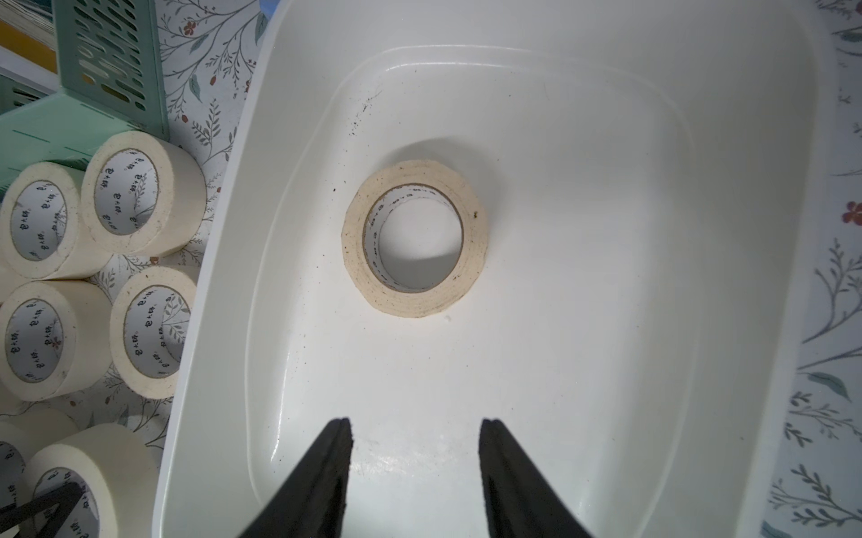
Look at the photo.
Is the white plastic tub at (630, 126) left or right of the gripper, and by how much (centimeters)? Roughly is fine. right: 17 centimeters
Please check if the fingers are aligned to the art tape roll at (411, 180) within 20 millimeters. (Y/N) N
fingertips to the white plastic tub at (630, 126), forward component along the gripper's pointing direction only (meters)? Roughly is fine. 0.21 meters
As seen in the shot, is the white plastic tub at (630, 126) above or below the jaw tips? above
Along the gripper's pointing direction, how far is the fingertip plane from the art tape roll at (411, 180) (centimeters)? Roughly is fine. 18 centimeters
